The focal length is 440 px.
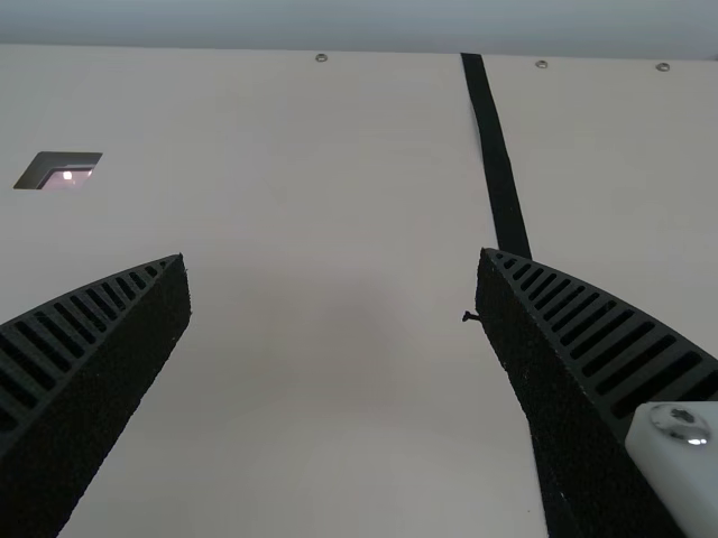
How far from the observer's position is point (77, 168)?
0.403m

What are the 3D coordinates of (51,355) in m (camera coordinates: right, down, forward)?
(-0.056, 0.016, 0.079)

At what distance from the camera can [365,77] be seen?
487mm

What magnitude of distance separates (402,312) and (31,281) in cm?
27.6

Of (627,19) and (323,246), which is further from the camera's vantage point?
(627,19)

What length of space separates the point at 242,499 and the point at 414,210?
0.798ft

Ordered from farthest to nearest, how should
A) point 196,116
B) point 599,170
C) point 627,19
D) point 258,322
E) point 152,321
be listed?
point 627,19, point 196,116, point 599,170, point 258,322, point 152,321

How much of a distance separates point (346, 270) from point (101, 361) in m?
0.253

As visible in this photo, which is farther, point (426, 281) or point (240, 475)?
point (426, 281)

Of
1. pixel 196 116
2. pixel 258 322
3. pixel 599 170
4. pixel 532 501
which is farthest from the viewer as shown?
pixel 196 116

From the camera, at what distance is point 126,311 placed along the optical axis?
9.2cm

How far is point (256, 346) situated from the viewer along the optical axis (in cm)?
29.5

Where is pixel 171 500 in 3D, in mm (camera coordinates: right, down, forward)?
(-104, 128, 241)

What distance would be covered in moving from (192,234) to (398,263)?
0.167 m

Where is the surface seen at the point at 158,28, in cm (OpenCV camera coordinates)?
(-25.2, -30.1, 54.7)

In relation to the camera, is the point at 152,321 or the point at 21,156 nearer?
the point at 152,321

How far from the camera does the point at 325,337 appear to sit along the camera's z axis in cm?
29.9

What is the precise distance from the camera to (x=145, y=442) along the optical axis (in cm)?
25.9

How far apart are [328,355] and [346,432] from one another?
0.051 m

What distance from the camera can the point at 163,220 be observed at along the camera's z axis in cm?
36.3

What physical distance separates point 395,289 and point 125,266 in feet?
0.679

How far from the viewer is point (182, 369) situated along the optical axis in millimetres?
286

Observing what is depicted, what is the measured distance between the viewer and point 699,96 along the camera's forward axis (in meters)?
0.468
